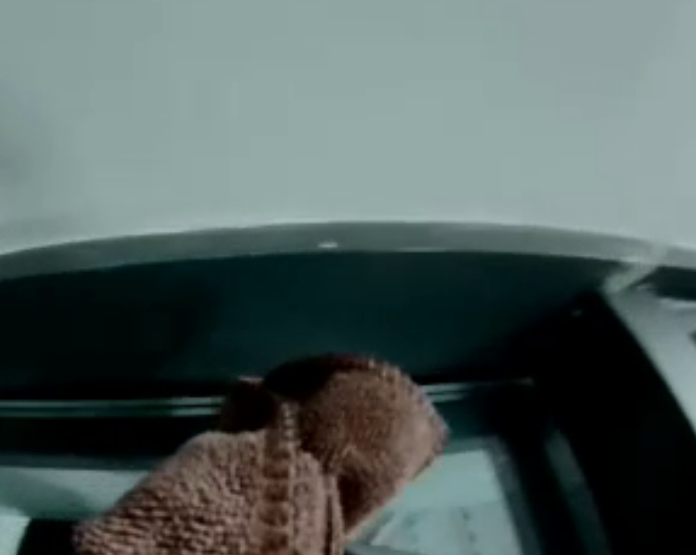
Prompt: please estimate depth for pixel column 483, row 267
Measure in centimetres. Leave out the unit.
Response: 20.6

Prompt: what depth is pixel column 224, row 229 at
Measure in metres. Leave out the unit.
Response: 0.196

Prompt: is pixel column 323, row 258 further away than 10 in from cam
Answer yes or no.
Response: No

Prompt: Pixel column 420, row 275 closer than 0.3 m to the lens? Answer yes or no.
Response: Yes

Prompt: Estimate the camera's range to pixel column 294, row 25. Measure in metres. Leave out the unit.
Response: 0.164

